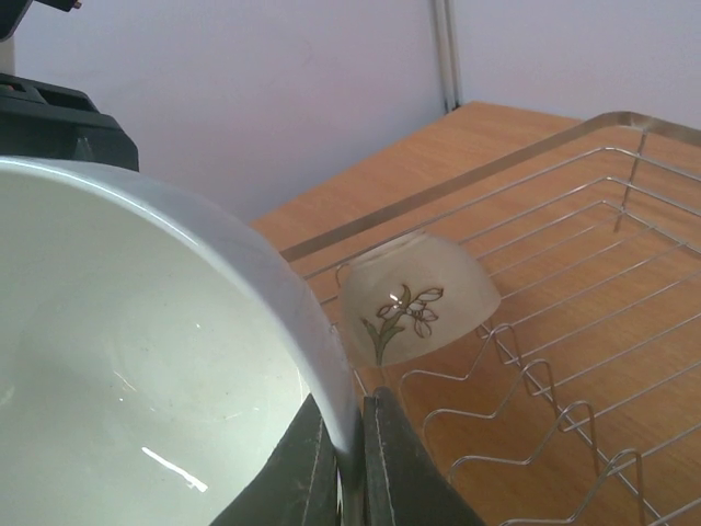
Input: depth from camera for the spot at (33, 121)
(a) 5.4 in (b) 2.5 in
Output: a
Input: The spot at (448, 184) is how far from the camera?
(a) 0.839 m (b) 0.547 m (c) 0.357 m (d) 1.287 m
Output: b
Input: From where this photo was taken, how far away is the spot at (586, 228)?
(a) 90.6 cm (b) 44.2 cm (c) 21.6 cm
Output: b
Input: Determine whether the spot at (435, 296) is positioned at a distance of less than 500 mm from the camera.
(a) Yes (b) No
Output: a
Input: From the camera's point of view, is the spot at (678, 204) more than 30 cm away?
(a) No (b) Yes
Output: b
